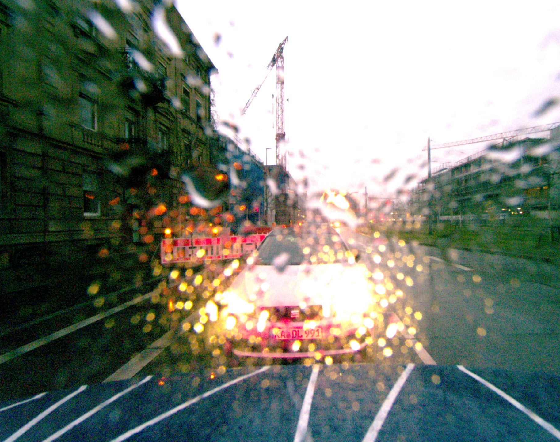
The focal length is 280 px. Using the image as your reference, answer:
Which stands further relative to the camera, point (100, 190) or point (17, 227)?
point (100, 190)

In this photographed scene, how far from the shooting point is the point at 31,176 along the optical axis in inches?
411

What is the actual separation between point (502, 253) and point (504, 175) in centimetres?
6967

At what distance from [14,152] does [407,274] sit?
12.5 meters

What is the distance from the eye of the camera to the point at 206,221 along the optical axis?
24165mm

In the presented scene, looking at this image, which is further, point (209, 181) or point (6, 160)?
point (209, 181)

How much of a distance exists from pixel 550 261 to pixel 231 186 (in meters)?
22.0

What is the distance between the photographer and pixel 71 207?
11.8 metres

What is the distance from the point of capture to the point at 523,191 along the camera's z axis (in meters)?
56.6

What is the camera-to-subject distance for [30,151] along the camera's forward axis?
10.4m

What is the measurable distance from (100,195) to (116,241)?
217 cm

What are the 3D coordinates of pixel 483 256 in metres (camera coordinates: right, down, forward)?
(8.18, 1.42, 10.05)

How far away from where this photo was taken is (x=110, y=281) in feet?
29.3

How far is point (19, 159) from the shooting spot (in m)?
10.1

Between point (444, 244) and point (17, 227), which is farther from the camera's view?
point (444, 244)

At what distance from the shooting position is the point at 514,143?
5900 cm

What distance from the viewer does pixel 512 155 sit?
60483 millimetres

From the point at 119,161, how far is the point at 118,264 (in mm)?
5113

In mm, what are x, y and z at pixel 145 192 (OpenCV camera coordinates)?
(-7065, -1567, 16441)

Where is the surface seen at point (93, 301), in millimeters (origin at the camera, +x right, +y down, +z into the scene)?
(-4104, 1818, 6961)

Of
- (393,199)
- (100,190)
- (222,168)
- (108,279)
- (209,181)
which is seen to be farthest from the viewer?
(393,199)

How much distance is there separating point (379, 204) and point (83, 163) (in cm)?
4634

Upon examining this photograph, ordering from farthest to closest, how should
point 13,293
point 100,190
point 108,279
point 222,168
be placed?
point 222,168 > point 100,190 > point 108,279 > point 13,293
